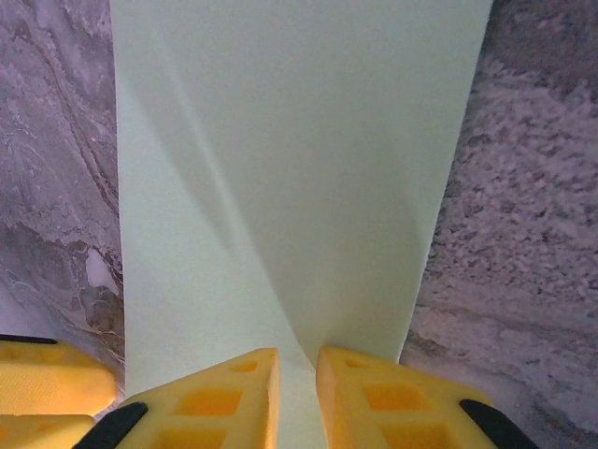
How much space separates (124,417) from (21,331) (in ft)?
0.681

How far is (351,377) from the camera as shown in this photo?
72 millimetres

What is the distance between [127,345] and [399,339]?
0.380 feet

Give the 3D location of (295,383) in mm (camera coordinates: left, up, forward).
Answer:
(1, -43, 100)

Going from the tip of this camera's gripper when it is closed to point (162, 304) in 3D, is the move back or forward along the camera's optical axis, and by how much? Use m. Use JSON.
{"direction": "forward", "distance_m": 0.032}

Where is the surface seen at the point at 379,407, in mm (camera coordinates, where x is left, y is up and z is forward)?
(-16, -36, 71)

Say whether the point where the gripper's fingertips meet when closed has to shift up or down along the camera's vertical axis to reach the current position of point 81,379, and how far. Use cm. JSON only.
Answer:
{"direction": "down", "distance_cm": 2.8}

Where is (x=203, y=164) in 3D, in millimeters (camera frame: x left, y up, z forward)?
(26, 16, 97)

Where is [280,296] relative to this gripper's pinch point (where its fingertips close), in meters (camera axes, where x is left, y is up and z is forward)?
(0.006, 0.017, 0.001)

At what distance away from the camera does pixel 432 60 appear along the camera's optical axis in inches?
2.43

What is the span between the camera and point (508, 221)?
6.2cm

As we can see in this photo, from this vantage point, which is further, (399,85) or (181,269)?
(181,269)

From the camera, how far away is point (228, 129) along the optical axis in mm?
90

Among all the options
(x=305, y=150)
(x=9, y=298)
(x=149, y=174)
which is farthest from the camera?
(x=9, y=298)

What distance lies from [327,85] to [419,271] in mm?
41

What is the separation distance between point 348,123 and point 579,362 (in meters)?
0.059

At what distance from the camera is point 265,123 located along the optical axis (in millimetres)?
83

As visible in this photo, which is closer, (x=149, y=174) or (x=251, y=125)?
(x=251, y=125)

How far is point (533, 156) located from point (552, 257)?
1.7 centimetres

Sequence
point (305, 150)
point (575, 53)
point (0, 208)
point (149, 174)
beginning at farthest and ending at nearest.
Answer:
point (0, 208) → point (149, 174) → point (305, 150) → point (575, 53)

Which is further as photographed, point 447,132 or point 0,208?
point 0,208

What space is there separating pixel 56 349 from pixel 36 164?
0.262 ft

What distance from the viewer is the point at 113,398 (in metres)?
0.155

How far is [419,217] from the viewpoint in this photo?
7.0 centimetres

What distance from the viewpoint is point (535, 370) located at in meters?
0.066

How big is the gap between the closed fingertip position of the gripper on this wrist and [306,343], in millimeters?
5

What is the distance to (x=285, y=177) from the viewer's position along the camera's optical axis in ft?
0.277
